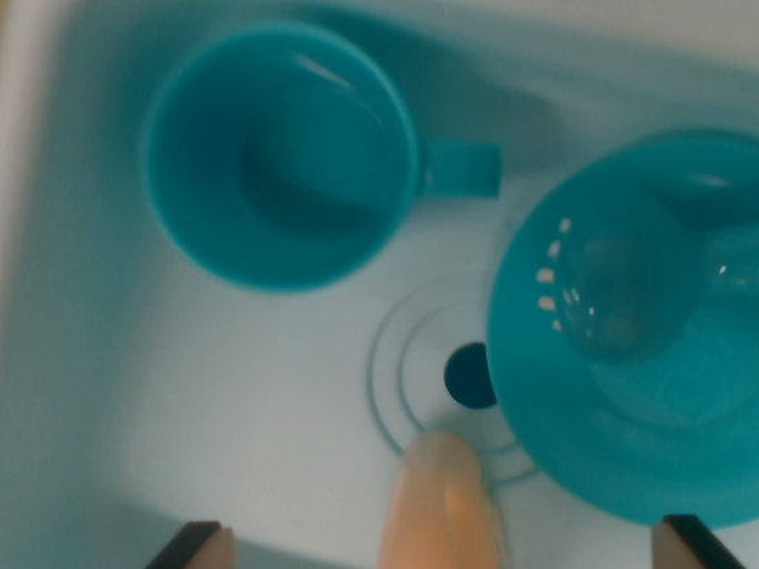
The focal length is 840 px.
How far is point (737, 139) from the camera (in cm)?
20.9
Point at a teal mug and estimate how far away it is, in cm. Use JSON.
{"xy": [289, 163], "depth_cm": 22.0}
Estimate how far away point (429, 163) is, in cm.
18.2
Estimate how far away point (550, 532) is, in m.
0.227
